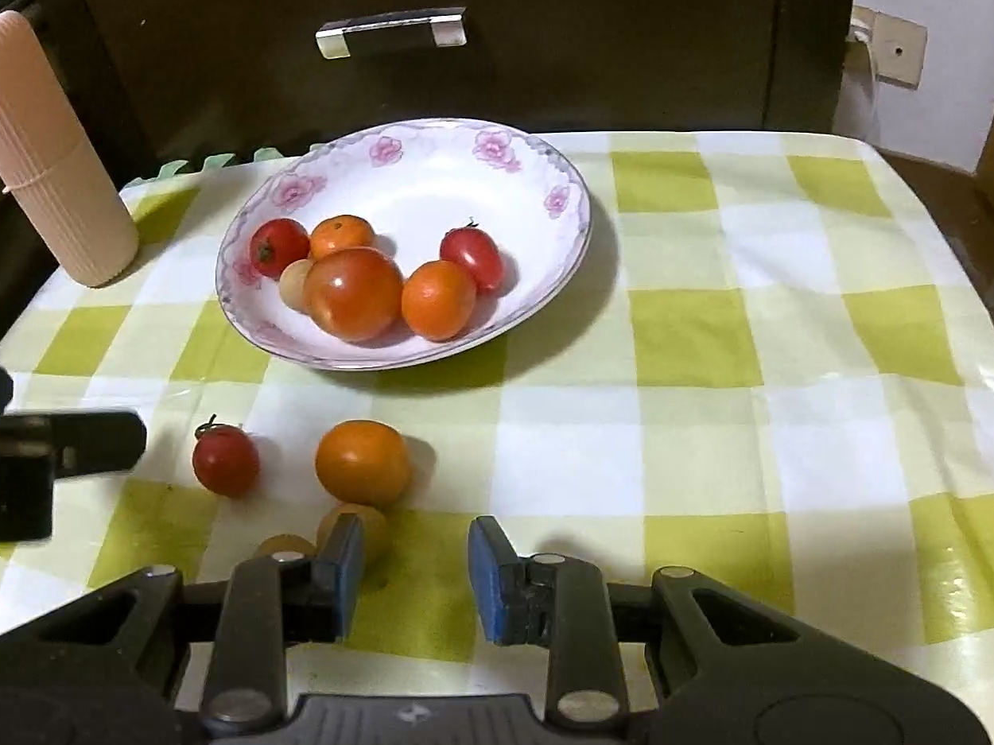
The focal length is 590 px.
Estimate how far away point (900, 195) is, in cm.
25.0
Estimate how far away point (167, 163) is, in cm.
43.4
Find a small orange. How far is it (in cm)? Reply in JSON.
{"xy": [440, 294], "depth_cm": 23.9}
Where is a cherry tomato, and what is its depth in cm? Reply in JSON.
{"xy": [467, 247], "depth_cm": 25.8}
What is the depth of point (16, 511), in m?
0.118
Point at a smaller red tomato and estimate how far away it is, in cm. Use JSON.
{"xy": [281, 240], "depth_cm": 27.9}
